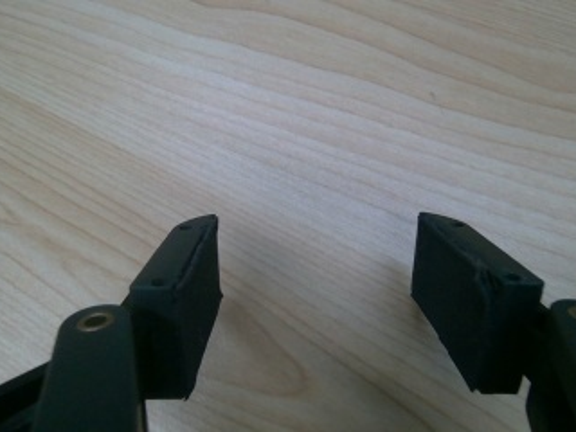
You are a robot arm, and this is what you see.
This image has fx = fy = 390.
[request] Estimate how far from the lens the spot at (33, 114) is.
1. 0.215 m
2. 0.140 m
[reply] 2
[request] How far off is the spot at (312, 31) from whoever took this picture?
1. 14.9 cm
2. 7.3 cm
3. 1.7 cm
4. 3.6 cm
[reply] 1
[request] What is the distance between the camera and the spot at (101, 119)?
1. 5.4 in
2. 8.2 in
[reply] 1
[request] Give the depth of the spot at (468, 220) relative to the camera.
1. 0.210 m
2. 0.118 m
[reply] 2
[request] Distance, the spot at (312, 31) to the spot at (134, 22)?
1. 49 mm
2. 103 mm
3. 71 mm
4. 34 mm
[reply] 3
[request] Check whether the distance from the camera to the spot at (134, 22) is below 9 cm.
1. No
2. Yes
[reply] 1
